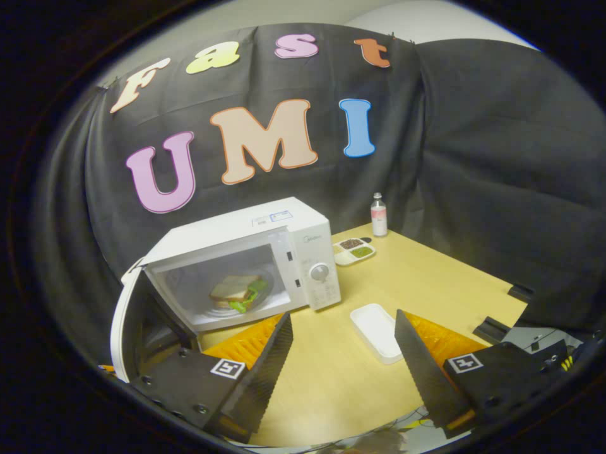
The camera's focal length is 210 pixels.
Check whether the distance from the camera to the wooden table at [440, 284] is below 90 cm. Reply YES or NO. YES.
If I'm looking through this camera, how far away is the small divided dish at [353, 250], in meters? 0.678 m.
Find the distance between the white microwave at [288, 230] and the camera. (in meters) 0.372 m.
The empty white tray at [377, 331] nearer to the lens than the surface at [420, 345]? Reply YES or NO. NO.
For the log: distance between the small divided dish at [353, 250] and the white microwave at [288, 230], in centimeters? 37.5 cm.
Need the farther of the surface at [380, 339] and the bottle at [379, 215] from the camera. The bottle at [379, 215].
